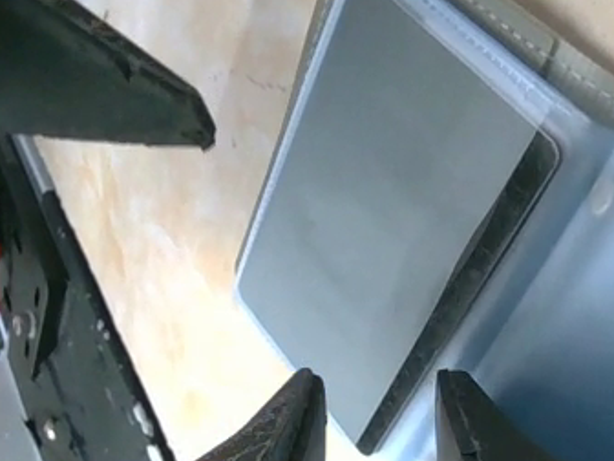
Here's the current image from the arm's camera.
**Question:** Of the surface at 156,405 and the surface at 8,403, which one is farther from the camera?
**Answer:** surface at 8,403

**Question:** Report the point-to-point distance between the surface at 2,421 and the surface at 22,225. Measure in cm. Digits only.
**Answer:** 14.9

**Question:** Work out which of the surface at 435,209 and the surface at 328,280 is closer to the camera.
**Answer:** surface at 435,209

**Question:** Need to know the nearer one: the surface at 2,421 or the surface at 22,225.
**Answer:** surface at 22,225

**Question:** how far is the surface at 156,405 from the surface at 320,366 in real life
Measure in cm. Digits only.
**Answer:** 13.1

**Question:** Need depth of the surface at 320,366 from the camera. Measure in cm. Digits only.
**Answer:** 17.9

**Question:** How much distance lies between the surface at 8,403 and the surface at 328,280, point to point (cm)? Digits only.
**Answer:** 34.0

